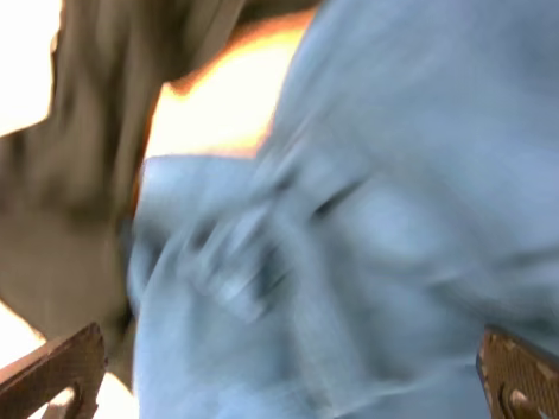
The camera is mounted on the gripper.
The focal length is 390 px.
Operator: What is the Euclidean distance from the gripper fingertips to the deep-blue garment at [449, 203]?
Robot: 7 inches
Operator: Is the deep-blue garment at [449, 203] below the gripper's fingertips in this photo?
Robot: no
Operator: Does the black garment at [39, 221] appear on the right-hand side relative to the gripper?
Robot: no
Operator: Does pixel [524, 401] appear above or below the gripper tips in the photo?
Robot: below
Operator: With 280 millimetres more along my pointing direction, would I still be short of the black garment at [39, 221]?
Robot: no
